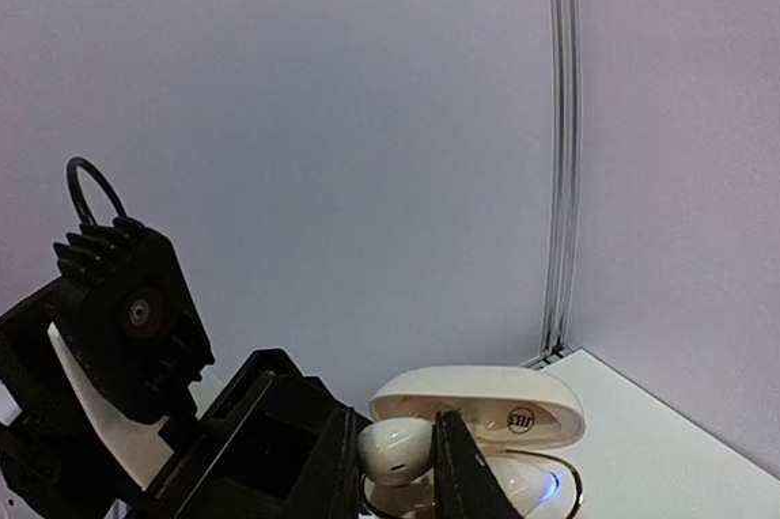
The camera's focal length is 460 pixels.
Operator: Poking the charging case seen at (x=518, y=410) so it moves away from the image's vertical centre line: right or left side?
Robot: Left.
Operator: To set a cup down as far from the charging case seen at (x=518, y=410) as possible, which side of the image should it go on, right or left?
Robot: Left.
